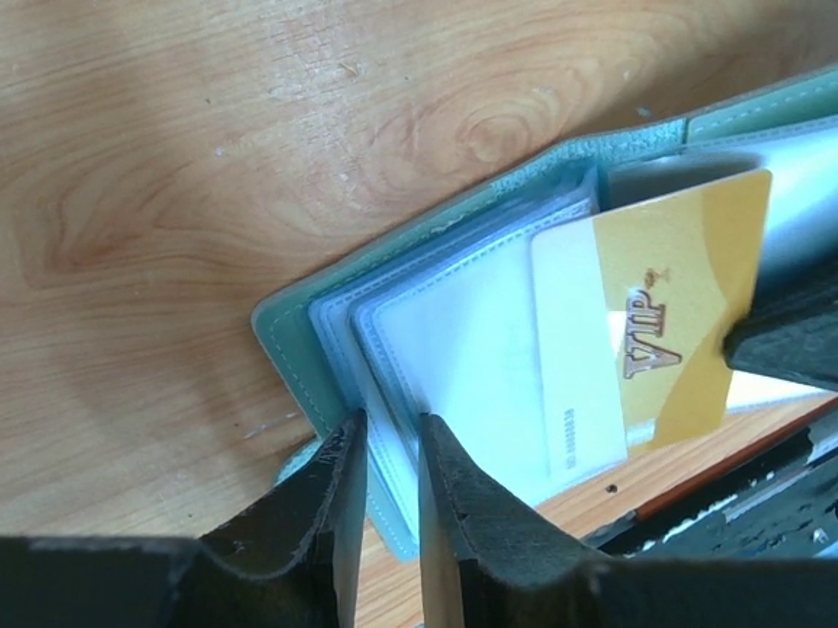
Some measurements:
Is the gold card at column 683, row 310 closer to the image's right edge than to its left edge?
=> yes
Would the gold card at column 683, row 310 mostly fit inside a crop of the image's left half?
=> no
